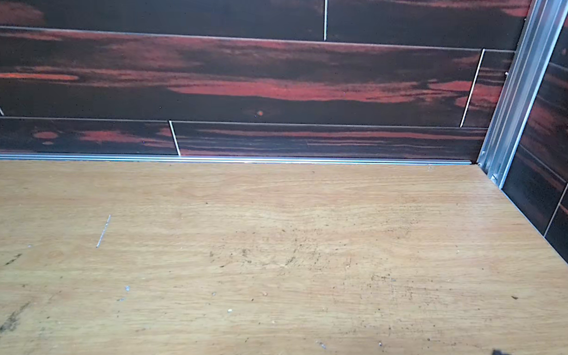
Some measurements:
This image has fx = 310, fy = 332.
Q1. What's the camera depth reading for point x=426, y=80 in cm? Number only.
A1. 44.5

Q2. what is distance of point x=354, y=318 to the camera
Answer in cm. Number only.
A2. 24.2

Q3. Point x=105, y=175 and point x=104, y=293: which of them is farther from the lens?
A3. point x=105, y=175

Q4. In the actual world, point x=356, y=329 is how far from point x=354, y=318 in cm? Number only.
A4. 1.0

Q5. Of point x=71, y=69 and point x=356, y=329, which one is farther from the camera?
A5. point x=71, y=69

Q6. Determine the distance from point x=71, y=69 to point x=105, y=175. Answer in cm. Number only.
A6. 13.9

